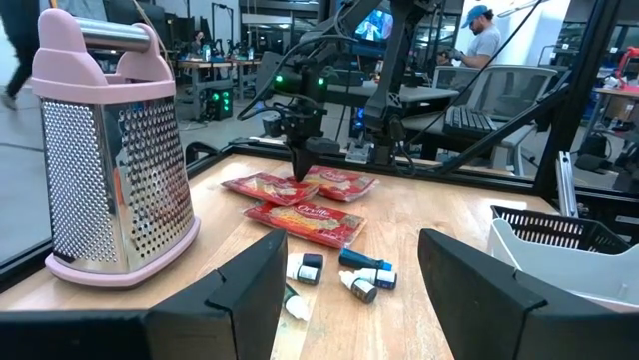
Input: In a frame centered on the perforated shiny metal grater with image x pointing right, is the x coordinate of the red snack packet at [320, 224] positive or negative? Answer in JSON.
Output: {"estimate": "positive"}
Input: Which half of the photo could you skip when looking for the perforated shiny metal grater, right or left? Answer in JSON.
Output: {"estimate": "right"}
